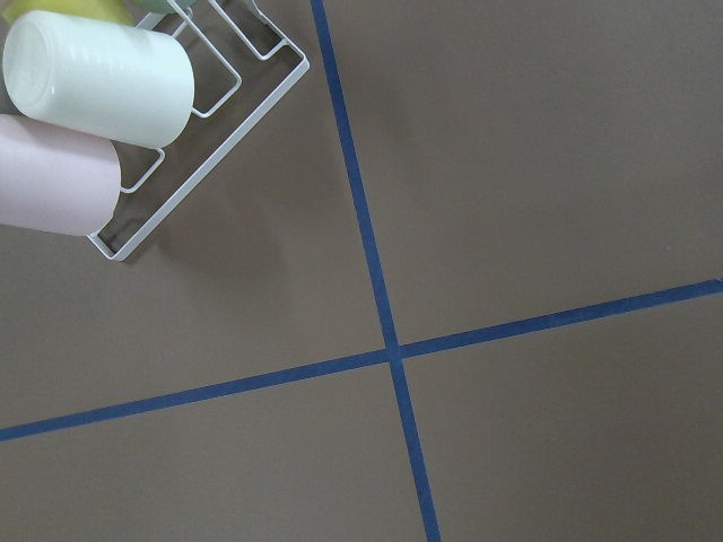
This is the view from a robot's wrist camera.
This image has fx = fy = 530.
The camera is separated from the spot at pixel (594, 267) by 0.374 m.
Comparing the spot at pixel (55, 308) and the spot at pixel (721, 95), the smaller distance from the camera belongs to the spot at pixel (721, 95).
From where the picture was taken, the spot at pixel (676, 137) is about 0.372 m away.
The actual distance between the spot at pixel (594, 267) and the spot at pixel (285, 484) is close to 0.278 m.
